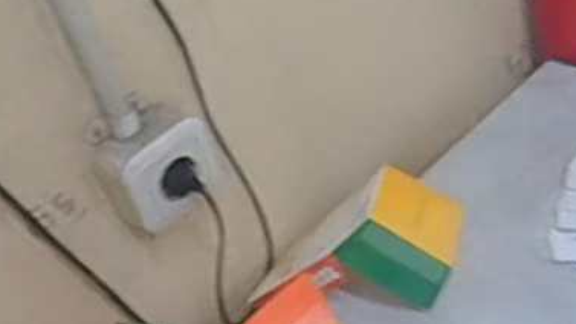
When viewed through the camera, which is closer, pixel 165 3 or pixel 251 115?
pixel 165 3

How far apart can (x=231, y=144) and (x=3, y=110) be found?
0.215m

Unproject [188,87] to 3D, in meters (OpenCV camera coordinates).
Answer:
(-0.082, -0.063, 0.775)

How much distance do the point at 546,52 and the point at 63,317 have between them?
66.0 centimetres

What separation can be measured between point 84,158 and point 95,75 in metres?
0.066

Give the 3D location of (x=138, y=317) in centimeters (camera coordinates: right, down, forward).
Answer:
(-12.3, 13.1, 79.6)

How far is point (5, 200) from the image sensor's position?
69.4 centimetres

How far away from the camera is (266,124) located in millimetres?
858

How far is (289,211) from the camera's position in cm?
90.4

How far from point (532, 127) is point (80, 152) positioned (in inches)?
19.15

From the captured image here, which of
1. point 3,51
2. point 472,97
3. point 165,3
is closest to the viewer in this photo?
point 3,51

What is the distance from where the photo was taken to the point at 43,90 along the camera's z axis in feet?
2.283

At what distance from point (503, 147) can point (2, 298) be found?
505 mm

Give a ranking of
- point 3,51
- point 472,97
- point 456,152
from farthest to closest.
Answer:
point 472,97, point 456,152, point 3,51

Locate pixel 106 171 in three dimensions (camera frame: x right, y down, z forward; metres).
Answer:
(-0.142, 0.007, 0.745)

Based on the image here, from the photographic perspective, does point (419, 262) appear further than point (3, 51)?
Yes

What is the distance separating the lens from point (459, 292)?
796 millimetres

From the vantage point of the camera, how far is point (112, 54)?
722 millimetres

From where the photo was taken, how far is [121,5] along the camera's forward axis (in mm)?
714

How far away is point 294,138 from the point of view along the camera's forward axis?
0.888 metres

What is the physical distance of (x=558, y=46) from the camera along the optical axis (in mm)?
1089

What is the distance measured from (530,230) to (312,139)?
0.236 meters

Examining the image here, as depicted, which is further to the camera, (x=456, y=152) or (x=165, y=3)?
(x=456, y=152)
